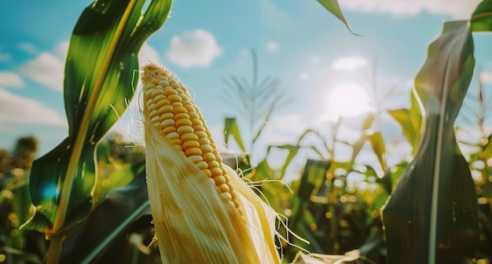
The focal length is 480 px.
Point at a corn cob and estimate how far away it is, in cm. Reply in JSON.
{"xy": [185, 127], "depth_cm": 33.6}
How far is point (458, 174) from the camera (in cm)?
40.8
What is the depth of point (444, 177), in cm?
41.1
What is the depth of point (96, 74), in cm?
42.9
